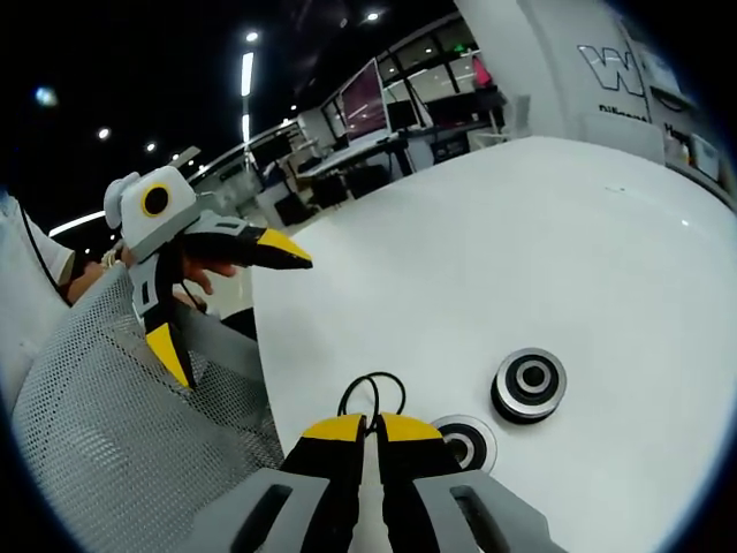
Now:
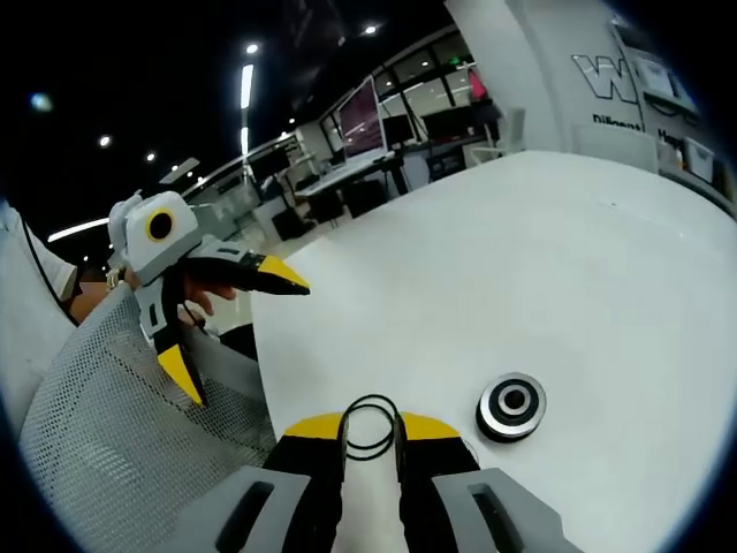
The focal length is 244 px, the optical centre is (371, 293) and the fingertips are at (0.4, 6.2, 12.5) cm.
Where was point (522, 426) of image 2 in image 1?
[542, 405]
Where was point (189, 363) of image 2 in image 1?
[178, 341]
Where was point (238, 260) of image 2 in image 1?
[237, 234]
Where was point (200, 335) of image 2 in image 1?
[197, 315]
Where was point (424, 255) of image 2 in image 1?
[431, 231]
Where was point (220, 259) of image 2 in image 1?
[218, 234]
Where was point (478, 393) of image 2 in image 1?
[493, 370]
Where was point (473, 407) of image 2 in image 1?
[488, 385]
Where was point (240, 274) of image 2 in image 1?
[239, 249]
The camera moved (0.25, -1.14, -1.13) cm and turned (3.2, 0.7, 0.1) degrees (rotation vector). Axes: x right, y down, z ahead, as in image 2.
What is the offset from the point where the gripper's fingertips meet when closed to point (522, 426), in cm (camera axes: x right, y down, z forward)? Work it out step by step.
Match in image 1: (542, 405)
Lens distortion: too large to triangulate
Depth by eye ≈ 9.8 cm
Right of the camera ≈ 8.2 cm
Down from the camera ≈ 7.2 cm
Offset = (right, down, depth) - fingertips = (8.2, 7.2, 9.8) - (0.4, 6.2, 12.5) = (7.8, 1.0, -2.7) cm
Between the fingers? no
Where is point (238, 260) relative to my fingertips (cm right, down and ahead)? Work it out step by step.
Match in image 1: (237, 234)
Lens distortion: too large to triangulate
Depth by eye ≈ 18.8 cm
Right of the camera ≈ -11.5 cm
Down from the camera ≈ -2.8 cm
Offset = (right, down, depth) - fingertips = (-11.5, -2.8, 18.8) - (0.4, 6.2, 12.5) = (-11.9, -9.0, 6.3) cm
Between the fingers? no
